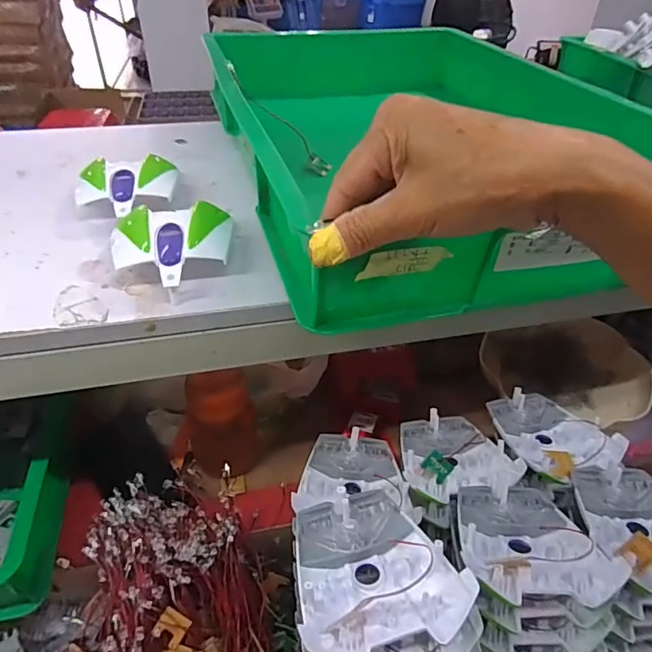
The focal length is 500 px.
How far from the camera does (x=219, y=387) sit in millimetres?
492

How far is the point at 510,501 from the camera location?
1.281 feet

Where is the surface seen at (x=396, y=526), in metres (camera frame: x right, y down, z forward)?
(0.049, 0.137, 0.341)

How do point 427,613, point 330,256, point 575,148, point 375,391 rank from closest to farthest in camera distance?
point 575,148
point 330,256
point 427,613
point 375,391

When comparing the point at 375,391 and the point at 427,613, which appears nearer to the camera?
the point at 427,613

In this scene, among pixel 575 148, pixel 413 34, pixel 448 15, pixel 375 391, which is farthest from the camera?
pixel 448 15

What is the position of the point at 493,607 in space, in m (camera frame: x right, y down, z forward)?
(0.112, 0.188, 0.332)

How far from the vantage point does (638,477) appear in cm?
42.4

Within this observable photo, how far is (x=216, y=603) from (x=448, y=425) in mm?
272

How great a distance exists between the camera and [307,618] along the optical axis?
27.8 centimetres

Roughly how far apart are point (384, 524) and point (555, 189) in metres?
0.246

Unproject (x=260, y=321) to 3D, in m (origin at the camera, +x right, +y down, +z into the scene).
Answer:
(-0.047, -0.003, 0.355)

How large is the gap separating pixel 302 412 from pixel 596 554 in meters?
0.354

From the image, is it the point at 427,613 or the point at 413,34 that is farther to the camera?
the point at 413,34

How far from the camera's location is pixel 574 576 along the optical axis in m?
0.325

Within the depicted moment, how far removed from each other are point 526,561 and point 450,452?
5.77 inches

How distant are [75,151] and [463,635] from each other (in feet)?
1.890

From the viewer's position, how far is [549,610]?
13.12 inches

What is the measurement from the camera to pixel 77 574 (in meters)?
0.504

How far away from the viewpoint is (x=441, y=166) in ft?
0.683

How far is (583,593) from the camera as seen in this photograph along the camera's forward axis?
314mm

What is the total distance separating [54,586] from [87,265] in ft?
1.095
